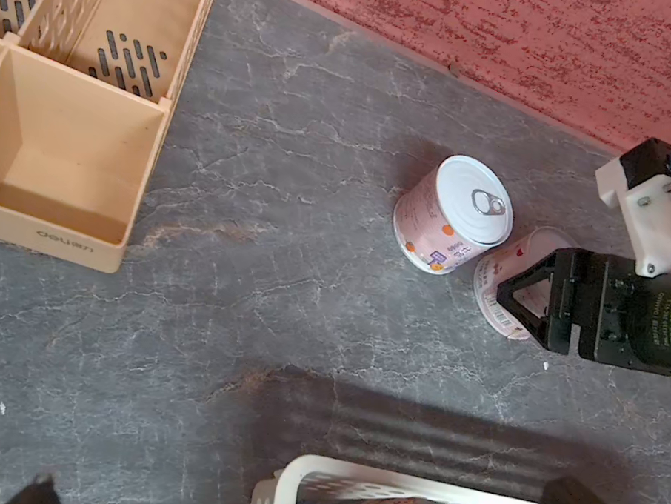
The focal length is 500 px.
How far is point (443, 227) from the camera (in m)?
0.385
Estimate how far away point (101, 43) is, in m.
0.385
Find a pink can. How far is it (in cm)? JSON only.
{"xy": [456, 211], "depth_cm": 38.7}
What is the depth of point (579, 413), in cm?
43.6
